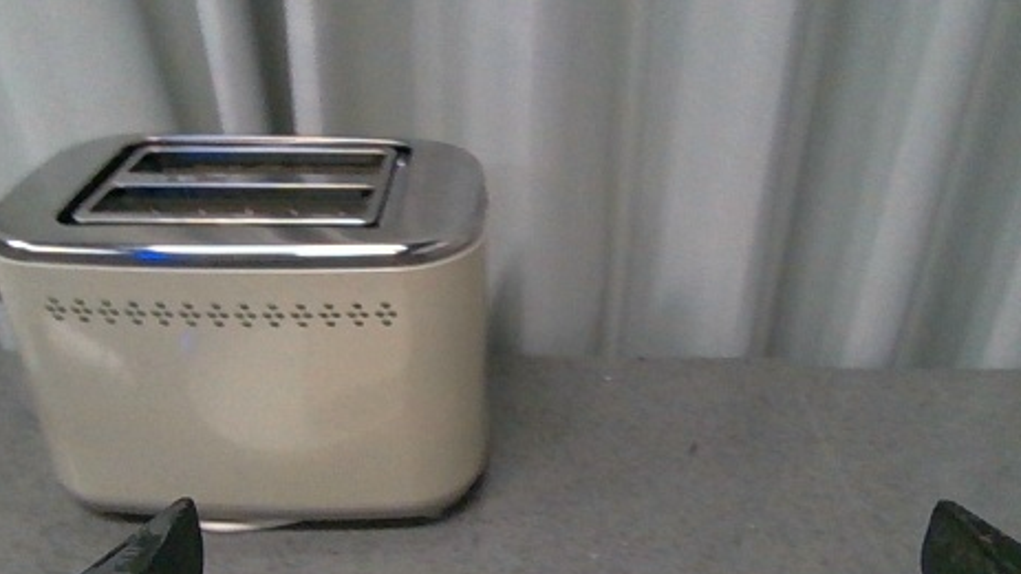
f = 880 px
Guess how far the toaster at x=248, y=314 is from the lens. 41.7 cm
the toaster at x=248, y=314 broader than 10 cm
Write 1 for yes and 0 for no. 1
